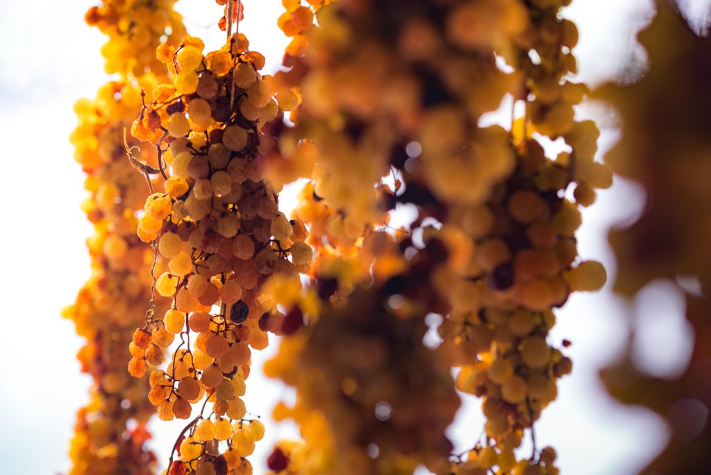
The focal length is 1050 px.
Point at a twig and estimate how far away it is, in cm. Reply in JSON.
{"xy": [139, 162], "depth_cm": 56.4}
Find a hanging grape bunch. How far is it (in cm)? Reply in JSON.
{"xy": [211, 247], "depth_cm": 52.9}
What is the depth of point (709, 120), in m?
0.412
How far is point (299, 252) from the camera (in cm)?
54.0
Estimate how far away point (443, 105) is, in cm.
39.3
